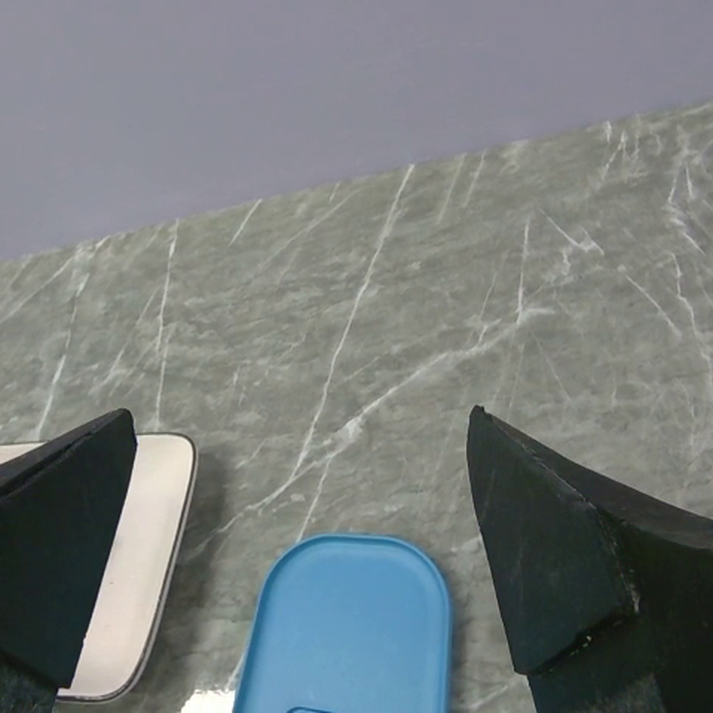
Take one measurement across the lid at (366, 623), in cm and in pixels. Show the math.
True size ~ 10.3 cm
Edges: (254, 623), (450, 623)
Size in pixels = 450 - 254 = 196 px
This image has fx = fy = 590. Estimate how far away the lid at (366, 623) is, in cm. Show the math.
Depth = focal length * true size / size in pixels = 590 * 10.3 / 196 = 31.0 cm
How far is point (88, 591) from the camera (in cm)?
12.1
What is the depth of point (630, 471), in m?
0.300
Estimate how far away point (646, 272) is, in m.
0.372
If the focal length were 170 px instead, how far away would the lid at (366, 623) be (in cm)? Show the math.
Depth = focal length * true size / size in pixels = 170 * 10.3 / 196 = 8.9 cm
